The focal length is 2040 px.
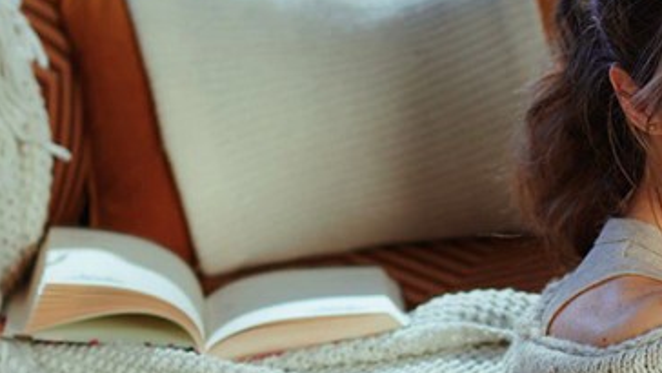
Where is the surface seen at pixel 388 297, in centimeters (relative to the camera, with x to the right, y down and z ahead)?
(6, 12, 225)

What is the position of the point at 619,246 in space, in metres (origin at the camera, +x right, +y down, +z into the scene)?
(0.25, 0.05, 1.78)

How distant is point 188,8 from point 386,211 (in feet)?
1.08

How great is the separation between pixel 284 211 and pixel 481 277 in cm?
24

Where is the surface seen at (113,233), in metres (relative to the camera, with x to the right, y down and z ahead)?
(-0.24, 0.05, 2.30)

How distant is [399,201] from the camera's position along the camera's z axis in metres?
2.41

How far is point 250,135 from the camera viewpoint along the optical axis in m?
2.37

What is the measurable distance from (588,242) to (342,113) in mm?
508

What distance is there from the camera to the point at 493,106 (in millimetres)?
2401

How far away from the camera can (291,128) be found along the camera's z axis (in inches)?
93.7

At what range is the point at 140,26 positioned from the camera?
2.38m

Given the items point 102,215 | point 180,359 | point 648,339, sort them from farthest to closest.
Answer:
point 102,215, point 180,359, point 648,339

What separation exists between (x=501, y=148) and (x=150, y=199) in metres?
0.41

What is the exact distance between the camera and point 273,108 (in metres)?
2.38

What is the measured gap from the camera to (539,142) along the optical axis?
1.96 meters

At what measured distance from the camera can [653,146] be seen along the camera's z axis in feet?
5.89

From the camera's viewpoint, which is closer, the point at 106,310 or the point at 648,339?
the point at 648,339

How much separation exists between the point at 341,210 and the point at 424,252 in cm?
12

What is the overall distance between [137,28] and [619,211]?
74 centimetres

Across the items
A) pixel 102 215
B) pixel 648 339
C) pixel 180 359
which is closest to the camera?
pixel 648 339

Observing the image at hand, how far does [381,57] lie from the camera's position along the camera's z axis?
2398 mm

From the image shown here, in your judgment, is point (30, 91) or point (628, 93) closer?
point (628, 93)
